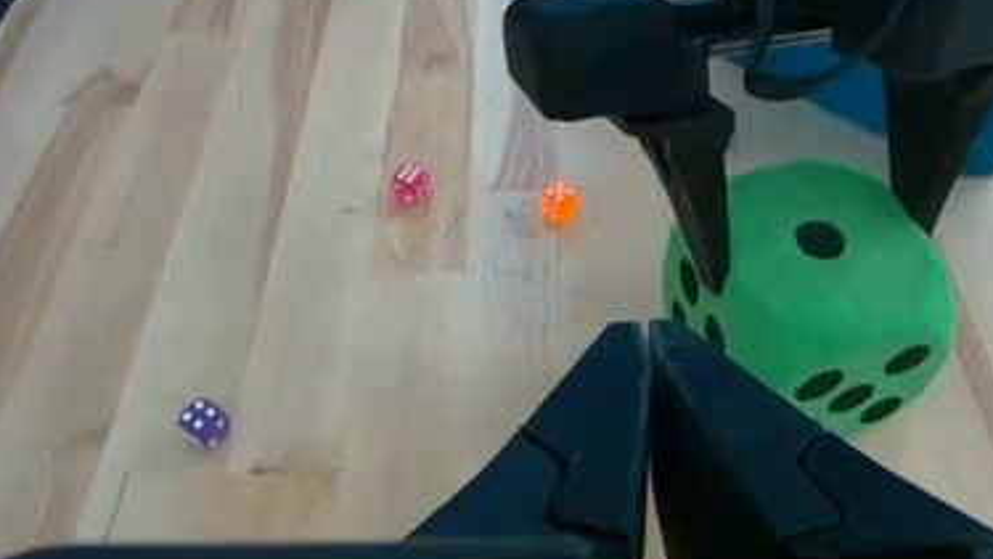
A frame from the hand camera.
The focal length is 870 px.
The left/right displacement of the green die seen at [830, 319] relative to the tool tip is 66 millimetres to the right.
Measured left/right from the fingertips, the small pink die seen at [411, 184] sits 91 millimetres to the left.
Looking down the gripper's axis, the fingertips are behind the small pink die seen at [411, 184] by 290 millimetres.
